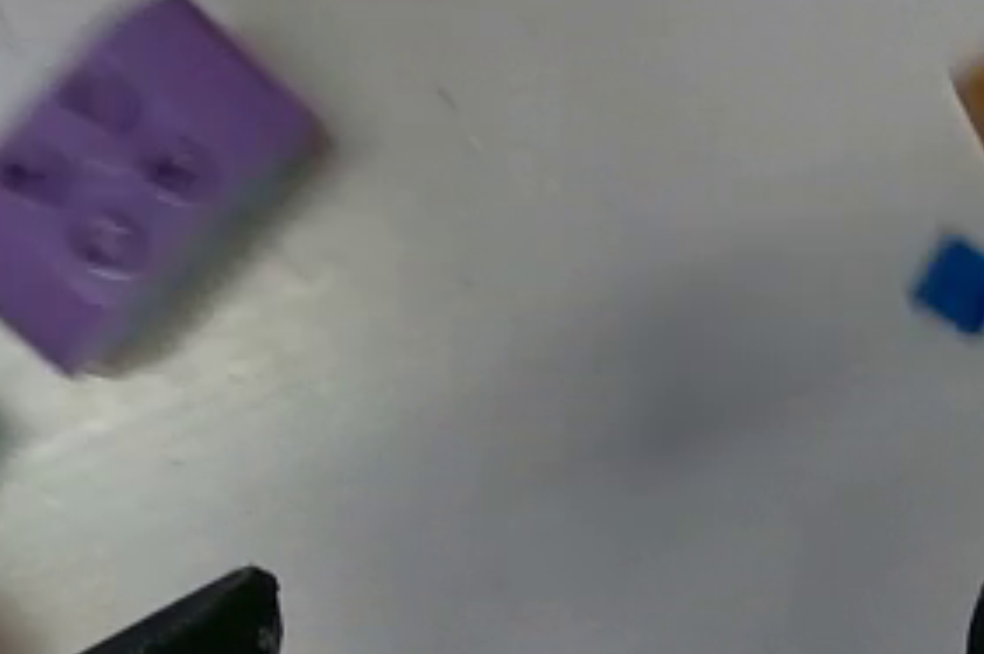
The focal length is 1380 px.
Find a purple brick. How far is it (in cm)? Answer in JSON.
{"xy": [117, 169], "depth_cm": 21.8}
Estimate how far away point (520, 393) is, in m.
0.28
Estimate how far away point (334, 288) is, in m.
0.27
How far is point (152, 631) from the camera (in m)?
0.12
